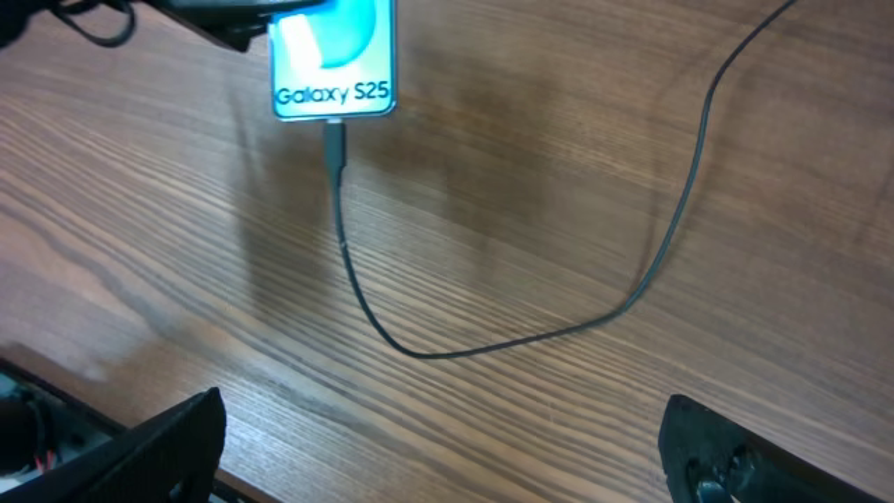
Query: What vertical offset, in the gripper frame, lies between the phone and the gripper's approach axis?
Result: 73 mm up.
Query: How far forward, along the gripper's axis, is the phone from the tips of the jaws?
Result: Roughly 187 mm.
Query: Side offset from my fingertips to the phone?
Result: 58 mm to the left.
